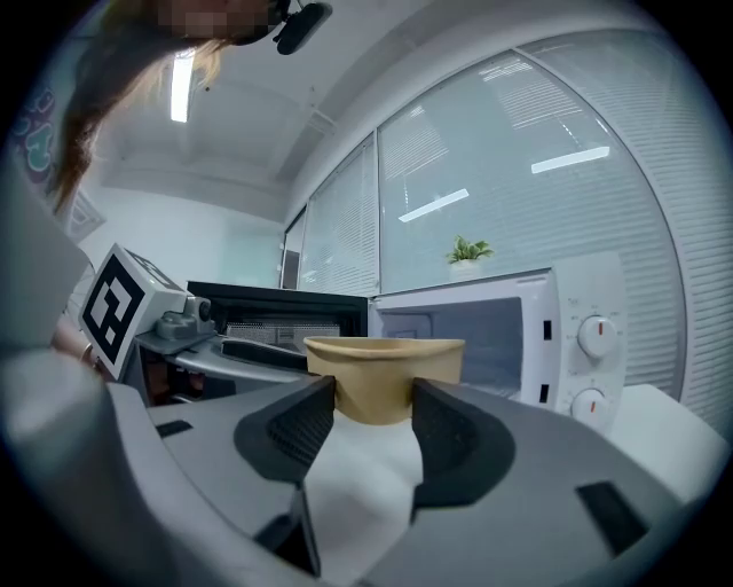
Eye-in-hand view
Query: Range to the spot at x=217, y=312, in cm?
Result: 22.6
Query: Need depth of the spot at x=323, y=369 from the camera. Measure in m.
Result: 0.113
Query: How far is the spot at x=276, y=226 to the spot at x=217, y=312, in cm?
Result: 263.3
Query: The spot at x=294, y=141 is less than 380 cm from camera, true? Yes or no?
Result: yes
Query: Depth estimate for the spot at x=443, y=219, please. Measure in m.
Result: 0.593
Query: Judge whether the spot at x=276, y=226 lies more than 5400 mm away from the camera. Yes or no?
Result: no
